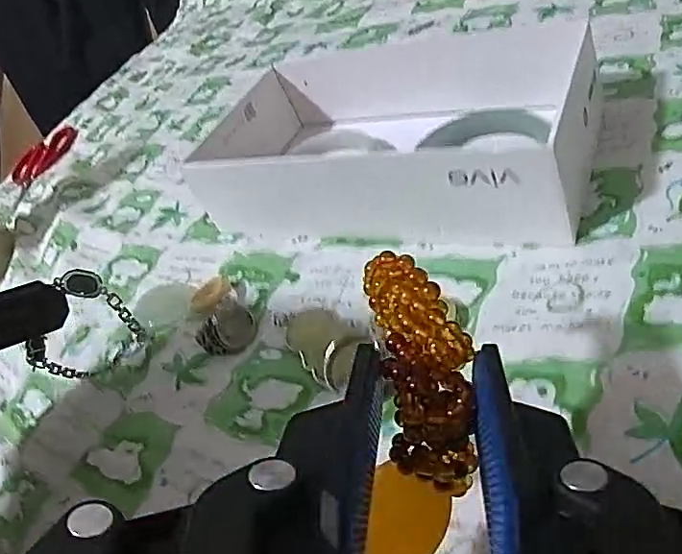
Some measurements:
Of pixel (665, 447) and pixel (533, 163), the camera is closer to pixel (665, 447).
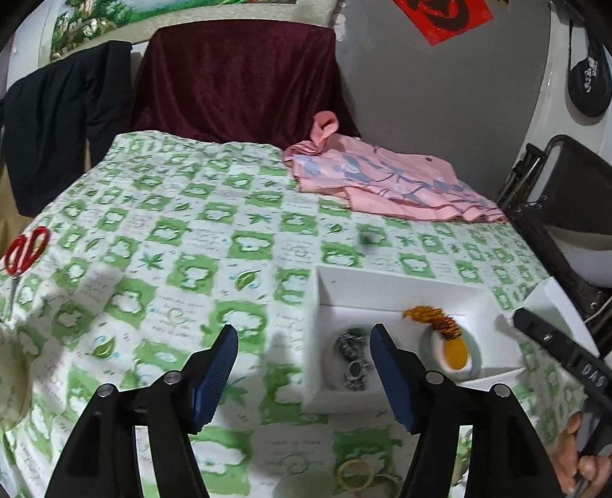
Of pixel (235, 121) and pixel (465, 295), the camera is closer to pixel (465, 295).
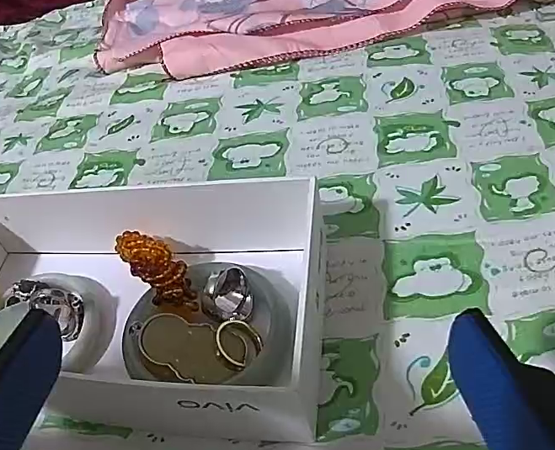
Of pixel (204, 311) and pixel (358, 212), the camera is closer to pixel (204, 311).
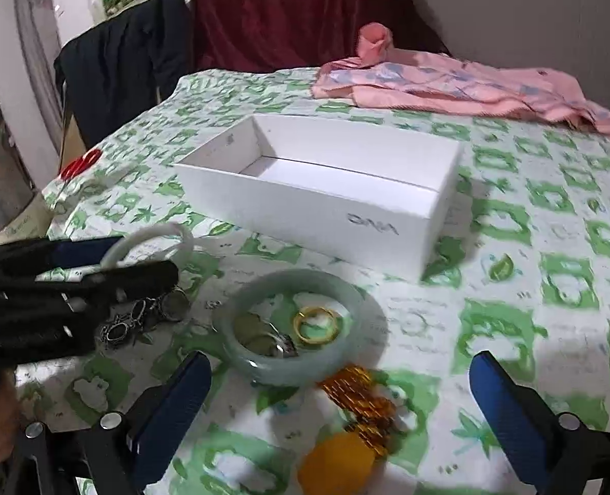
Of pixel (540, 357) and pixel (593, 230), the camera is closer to pixel (540, 357).
